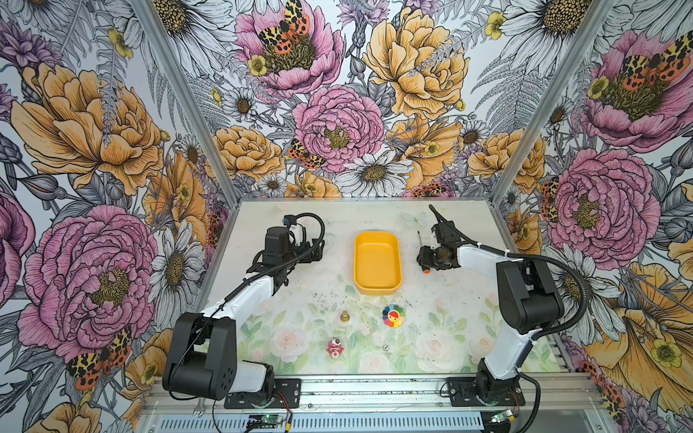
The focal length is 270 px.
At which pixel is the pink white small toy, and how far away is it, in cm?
(334, 348), 78.8 cm
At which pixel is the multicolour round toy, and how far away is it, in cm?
(393, 316), 88.5 cm
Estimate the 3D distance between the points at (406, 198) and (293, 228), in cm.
65.6
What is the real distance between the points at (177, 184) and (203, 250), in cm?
27.0
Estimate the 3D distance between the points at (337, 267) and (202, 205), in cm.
55.8
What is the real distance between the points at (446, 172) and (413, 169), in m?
0.15
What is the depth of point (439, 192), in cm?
127.6
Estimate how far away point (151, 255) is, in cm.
76.6
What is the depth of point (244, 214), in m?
1.20
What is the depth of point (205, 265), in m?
1.04
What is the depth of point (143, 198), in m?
0.73
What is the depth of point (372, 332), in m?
0.86
